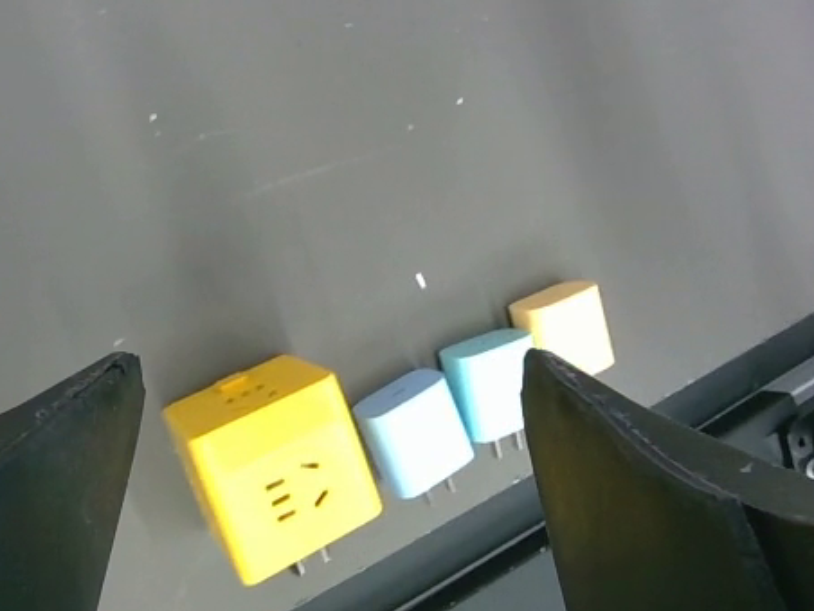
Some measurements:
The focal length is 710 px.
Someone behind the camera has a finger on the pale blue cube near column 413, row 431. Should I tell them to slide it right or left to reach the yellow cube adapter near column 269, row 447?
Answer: left
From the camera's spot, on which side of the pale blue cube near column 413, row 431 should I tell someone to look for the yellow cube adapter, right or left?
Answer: left
